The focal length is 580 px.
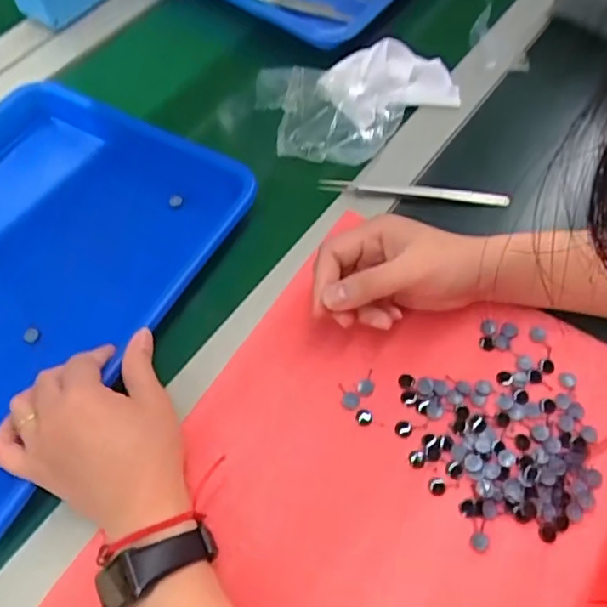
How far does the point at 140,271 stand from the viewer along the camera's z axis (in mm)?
538

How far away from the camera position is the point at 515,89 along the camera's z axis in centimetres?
53.9

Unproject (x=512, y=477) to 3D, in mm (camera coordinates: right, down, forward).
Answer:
(131, 109, 362)

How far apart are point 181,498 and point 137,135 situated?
319 millimetres

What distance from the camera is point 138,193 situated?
1.668 feet

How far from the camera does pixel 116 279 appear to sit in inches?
21.27

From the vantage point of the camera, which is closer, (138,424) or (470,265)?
(138,424)

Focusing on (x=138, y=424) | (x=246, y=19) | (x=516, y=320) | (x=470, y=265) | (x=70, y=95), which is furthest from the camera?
(x=246, y=19)

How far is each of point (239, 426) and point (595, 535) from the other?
22.7cm

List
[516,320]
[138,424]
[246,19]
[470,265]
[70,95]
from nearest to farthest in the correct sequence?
[138,424]
[470,265]
[516,320]
[70,95]
[246,19]

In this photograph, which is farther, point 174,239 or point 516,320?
point 174,239

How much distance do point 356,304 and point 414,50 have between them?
323 millimetres

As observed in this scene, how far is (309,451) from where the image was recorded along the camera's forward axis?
0.37 m

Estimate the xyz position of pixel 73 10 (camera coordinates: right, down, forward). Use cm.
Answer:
(-23.6, -30.0, 59.2)

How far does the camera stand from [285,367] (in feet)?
1.30

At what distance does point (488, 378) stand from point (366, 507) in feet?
0.40

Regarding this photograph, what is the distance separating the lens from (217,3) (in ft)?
2.16

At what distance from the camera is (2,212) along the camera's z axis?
0.52m

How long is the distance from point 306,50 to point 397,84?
0.499ft

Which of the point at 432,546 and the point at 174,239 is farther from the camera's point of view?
the point at 174,239

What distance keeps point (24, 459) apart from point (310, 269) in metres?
0.22

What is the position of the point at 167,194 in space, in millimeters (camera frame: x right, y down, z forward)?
(-117, -94, 498)

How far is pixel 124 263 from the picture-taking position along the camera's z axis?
0.54 m
